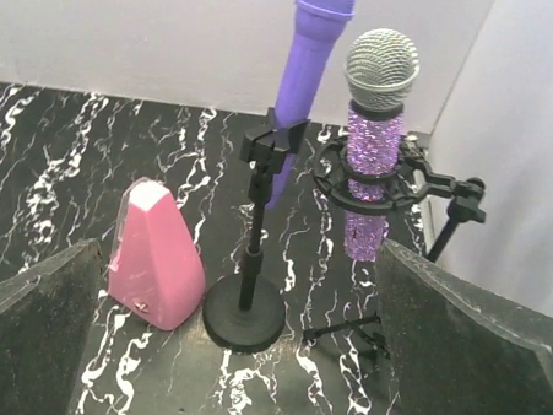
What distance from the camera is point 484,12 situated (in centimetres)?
74.4

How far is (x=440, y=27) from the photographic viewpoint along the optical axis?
0.77m

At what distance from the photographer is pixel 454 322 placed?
0.317ft

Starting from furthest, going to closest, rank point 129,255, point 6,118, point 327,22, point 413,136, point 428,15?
point 413,136 → point 6,118 → point 428,15 → point 129,255 → point 327,22

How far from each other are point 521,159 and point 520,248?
10.6 cm

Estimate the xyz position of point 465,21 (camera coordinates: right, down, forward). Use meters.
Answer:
(0.293, -0.290, 0.756)

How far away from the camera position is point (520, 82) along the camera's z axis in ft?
2.00

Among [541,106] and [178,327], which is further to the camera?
[178,327]

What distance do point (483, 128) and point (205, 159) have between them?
17.01 inches

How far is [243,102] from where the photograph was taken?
2.942ft

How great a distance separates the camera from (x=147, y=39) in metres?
0.81

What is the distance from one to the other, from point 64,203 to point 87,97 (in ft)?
0.85

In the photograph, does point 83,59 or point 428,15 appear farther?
point 83,59

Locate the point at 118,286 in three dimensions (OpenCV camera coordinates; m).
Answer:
(-0.201, 0.100, 0.601)

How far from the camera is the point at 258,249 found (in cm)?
52.5

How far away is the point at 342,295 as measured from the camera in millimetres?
681

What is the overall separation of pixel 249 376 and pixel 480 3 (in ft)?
2.07

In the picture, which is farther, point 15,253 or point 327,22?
point 15,253

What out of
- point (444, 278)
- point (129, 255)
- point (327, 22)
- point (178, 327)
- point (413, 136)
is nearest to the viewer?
point (444, 278)

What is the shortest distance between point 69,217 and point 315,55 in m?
0.48

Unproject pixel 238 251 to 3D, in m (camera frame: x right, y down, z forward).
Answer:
(-0.056, 0.063, 0.704)

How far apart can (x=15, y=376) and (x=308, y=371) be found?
548 millimetres

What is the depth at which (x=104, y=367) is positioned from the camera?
571 mm
